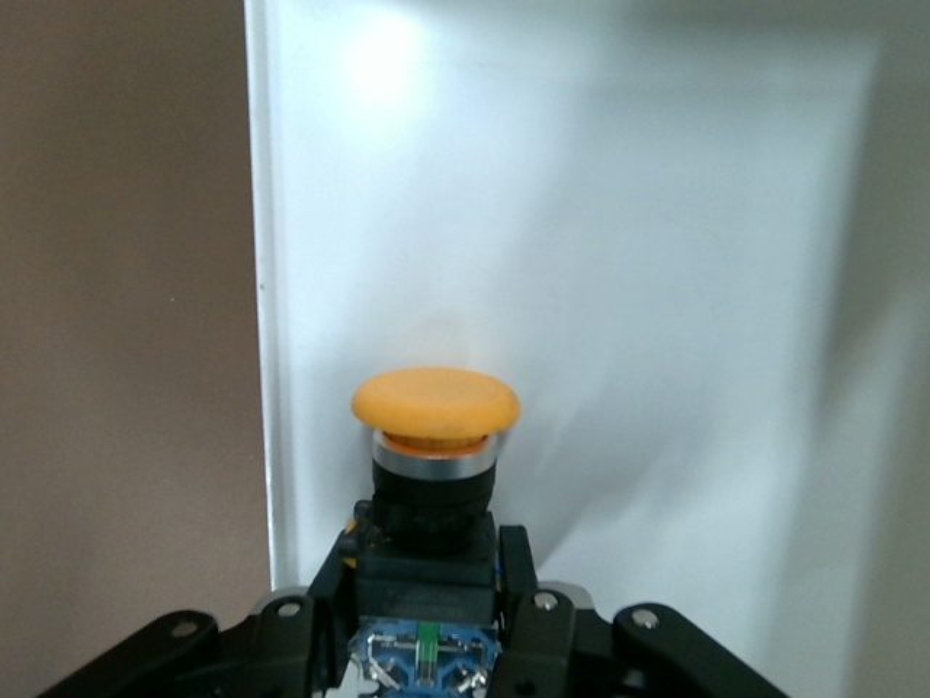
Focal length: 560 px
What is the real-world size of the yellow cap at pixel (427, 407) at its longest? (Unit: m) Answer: 0.036 metres, roughly.
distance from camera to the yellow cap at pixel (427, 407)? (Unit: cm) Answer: Depth: 11.8 centimetres.
